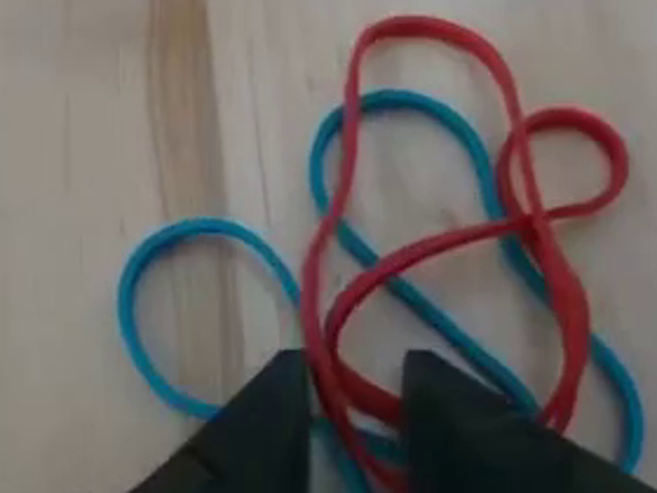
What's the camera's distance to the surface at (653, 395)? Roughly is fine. 11 cm
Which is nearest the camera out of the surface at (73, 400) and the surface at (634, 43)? The surface at (73, 400)
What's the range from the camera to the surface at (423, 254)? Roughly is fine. 12 cm
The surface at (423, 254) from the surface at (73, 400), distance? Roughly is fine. 6 cm
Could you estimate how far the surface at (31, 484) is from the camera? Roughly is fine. 10 cm
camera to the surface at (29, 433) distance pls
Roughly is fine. 11 cm
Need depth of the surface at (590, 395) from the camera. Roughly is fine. 11 cm
